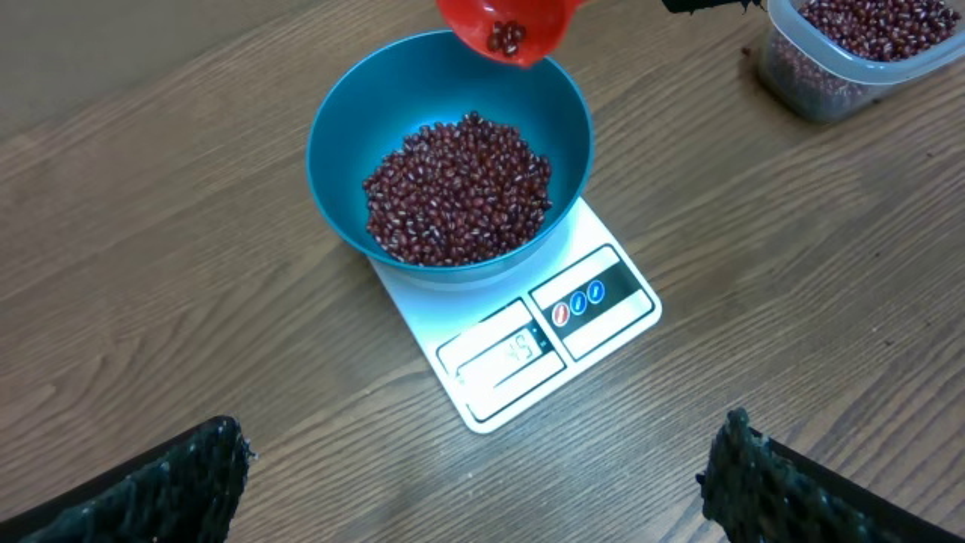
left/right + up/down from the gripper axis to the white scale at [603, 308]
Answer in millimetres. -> right: 80 mm, down: 93 mm
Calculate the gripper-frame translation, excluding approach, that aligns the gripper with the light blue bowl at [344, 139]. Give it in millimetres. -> left: 90 mm, up: 11 mm
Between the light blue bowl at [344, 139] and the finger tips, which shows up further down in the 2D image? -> the finger tips
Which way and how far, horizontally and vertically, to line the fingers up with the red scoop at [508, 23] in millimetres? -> right: 12 mm, up: 77 mm
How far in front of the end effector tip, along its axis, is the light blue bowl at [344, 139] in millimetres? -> 251 mm
